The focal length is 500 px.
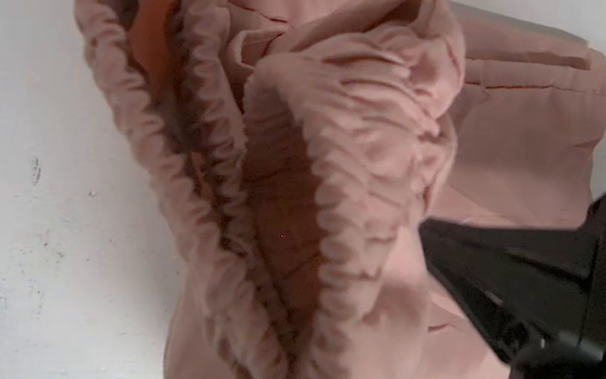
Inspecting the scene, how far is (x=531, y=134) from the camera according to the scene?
0.40 m

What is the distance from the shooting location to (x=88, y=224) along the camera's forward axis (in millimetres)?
274

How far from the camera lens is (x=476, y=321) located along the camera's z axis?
0.25m

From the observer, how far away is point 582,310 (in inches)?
8.25

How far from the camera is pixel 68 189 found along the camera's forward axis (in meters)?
0.27

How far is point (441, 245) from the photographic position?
0.24 meters

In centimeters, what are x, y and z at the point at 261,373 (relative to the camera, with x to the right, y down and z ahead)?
(-0.7, 2.6, 8.2)

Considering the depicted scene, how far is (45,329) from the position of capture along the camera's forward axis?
0.889 ft

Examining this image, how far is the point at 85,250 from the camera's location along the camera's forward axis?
0.28 metres

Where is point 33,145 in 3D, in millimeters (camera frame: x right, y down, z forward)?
(-143, -23, 259)

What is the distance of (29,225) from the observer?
262 mm
